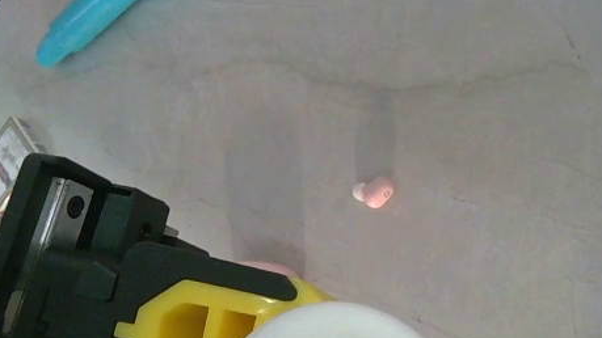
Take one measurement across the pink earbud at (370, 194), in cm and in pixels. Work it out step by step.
Actual span ≈ 2.5 cm
Edges: (356, 199), (393, 188)
Span in the image = sqrt((393 - 356)^2 + (199 - 188)^2) = 39 px
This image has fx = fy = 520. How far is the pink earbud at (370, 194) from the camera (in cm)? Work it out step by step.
Depth = focal length * actual span / span in the image = 520 * 2.5 / 39 = 33.3 cm
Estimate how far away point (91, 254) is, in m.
0.120
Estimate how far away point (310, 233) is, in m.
0.362
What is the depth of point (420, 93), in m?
0.342
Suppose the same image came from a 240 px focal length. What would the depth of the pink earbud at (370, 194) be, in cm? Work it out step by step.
Depth = focal length * actual span / span in the image = 240 * 2.5 / 39 = 15.4 cm
